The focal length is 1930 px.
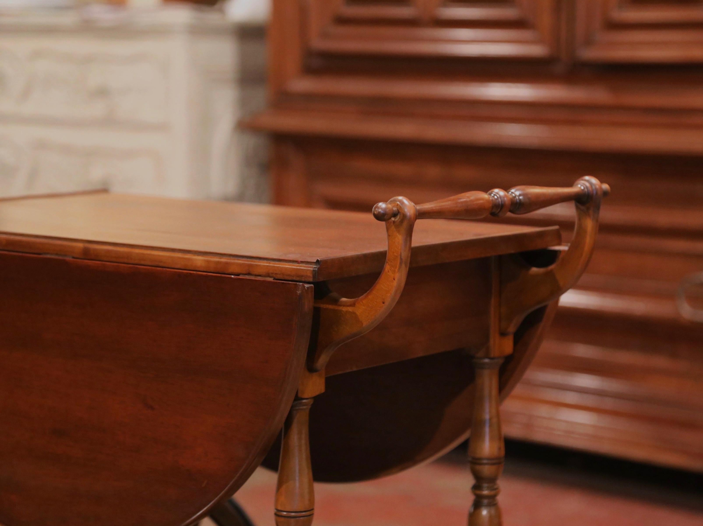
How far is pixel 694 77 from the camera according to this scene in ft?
14.1

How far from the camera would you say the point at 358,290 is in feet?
7.72

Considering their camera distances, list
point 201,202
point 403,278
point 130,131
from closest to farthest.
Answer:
1. point 403,278
2. point 201,202
3. point 130,131

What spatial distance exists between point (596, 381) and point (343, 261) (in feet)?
8.64

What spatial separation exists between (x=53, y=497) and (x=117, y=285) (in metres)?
0.33

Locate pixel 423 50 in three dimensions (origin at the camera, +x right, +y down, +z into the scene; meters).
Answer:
(0.18, -0.53, 4.82)

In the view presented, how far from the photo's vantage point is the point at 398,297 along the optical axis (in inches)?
87.7

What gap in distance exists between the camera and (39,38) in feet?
19.0

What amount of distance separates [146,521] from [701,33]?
2.31 metres

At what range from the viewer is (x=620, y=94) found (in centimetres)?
445

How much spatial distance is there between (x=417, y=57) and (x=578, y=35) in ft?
1.68

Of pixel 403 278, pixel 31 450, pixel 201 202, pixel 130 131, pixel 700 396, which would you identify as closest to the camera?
pixel 403 278

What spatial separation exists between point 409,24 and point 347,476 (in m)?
2.10

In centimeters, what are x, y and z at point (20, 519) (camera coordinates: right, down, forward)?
(-44, 34, 256)

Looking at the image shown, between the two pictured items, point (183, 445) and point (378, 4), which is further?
point (378, 4)

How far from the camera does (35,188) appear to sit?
19.5ft

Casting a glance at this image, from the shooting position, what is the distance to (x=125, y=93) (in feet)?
18.2

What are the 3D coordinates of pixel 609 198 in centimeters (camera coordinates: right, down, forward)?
(62, -15, 459)

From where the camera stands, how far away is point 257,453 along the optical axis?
2186 millimetres

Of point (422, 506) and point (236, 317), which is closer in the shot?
point (236, 317)

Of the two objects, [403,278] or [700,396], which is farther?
[700,396]

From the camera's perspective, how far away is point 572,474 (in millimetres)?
5045

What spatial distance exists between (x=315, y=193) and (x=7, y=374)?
2756mm
